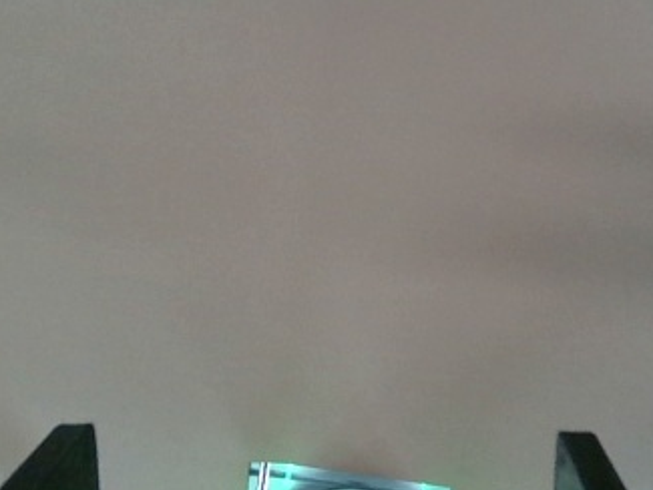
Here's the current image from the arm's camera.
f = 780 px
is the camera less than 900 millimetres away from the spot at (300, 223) yes
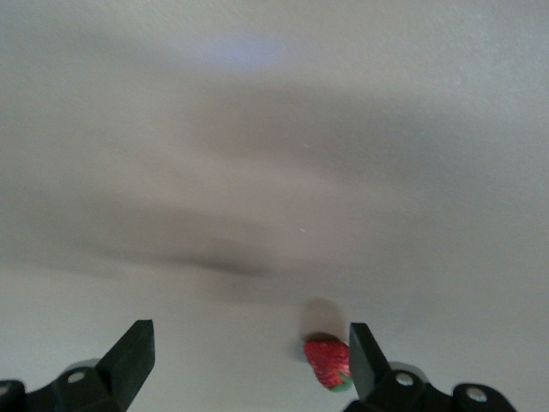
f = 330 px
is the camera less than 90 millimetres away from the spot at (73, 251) no
